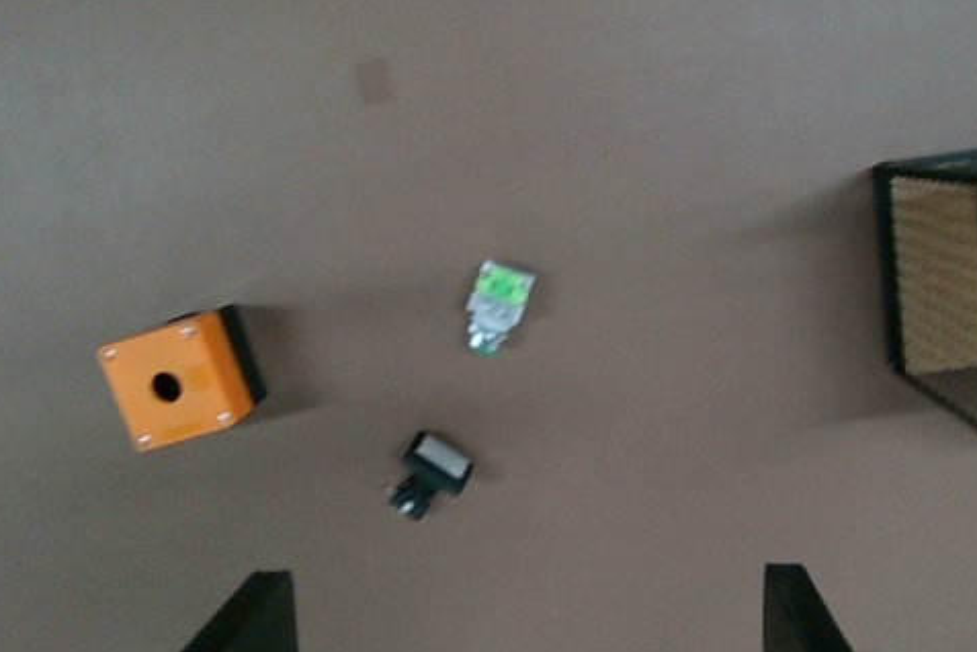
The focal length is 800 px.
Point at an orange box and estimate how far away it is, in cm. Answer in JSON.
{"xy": [183, 380], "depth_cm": 53.7}
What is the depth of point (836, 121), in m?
0.575
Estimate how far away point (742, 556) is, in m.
0.633
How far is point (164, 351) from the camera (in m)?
0.533
